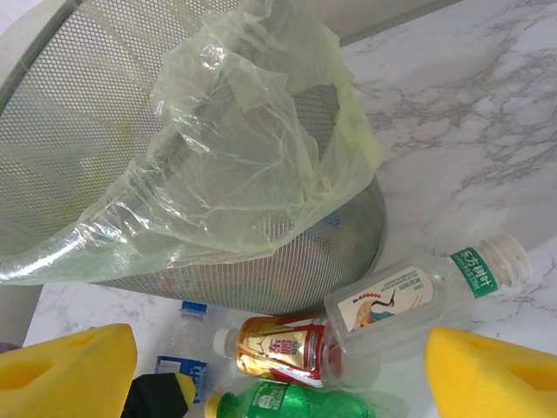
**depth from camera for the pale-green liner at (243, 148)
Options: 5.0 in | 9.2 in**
5.0 in

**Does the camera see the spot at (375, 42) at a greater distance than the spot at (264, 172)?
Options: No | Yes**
Yes

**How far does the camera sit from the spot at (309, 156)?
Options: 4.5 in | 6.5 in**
6.5 in

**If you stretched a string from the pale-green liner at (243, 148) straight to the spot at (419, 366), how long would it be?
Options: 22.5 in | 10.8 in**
10.8 in

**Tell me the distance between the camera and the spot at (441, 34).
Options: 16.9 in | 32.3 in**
16.9 in

